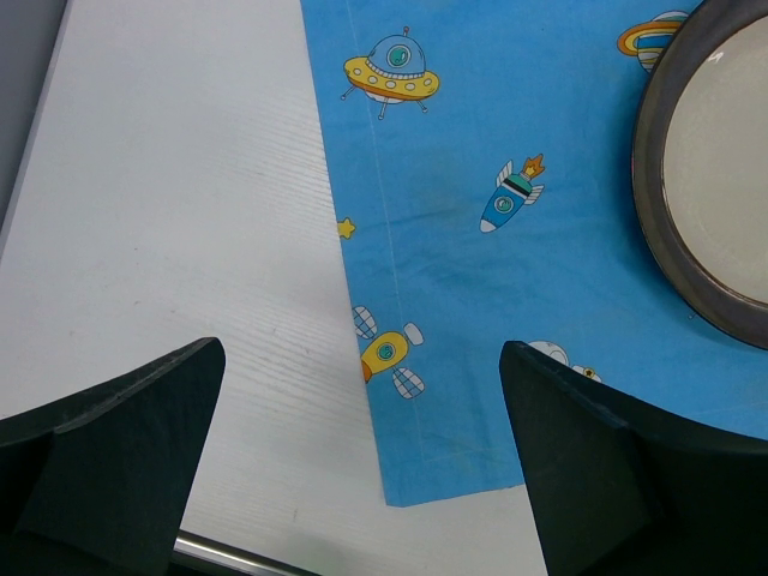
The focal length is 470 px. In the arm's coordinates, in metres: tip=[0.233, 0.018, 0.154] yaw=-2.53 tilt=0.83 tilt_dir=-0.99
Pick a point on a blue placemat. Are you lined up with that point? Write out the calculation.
Blue placemat: at (489, 228)
Going straight down, the gripper lands at: (364, 310)
Offset right in the picture ≈ 0.076 m
Offset up in the picture ≈ 0.051 m
Picture right, in the arm's axes = (cos(yaw), sin(yaw)) = (cos(-2.53), sin(-2.53)) = (-0.819, -0.574)
Picture up, in the arm's axes = (-sin(yaw), cos(yaw)) = (0.574, -0.819)
Move = offset right * picture right + offset up * picture up = 0.076 * (-0.819, -0.574) + 0.051 * (0.574, -0.819) = (-0.033, -0.085) m
Target = tip + move = (0.233, 0.018) + (-0.033, -0.085) = (0.200, -0.067) m
Distance to move = sqrt((-0.033)^2 + (-0.085)^2) = 0.091 m
Lined up (within 0.02 m)? 0.091 >= 0.02, so no
